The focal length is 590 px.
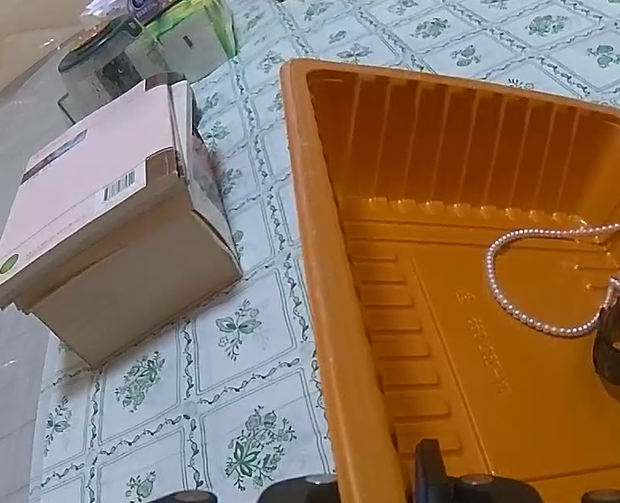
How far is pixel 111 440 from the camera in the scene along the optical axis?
37.8 cm

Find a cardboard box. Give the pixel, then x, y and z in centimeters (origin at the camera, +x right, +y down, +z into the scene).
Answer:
[115,226], at (-13.1, -1.9, 38.5)

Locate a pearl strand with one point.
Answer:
(578, 282)

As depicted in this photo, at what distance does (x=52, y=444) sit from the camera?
1.326ft

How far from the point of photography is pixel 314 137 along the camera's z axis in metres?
0.218

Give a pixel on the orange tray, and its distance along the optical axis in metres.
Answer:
(339, 298), 0.151 metres

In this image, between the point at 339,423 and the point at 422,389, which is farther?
the point at 422,389

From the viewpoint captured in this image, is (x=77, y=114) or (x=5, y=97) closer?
(x=77, y=114)

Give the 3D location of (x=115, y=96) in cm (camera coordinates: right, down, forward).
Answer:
(-22.3, -17.6, 63.1)

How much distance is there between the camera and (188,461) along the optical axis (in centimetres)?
33.4

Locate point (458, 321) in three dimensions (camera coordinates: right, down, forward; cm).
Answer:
(6.1, 2.8, 23.7)

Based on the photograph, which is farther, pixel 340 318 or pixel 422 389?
pixel 422 389

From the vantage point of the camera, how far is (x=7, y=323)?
0.571 metres

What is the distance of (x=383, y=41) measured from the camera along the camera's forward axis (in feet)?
1.989

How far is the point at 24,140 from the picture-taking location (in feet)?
3.390

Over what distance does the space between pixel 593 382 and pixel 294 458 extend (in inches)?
6.37

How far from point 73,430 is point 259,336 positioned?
0.166 meters

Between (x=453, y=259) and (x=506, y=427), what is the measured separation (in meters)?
0.096

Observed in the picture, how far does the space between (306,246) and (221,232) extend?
28.4 cm

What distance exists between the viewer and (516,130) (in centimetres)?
30.2
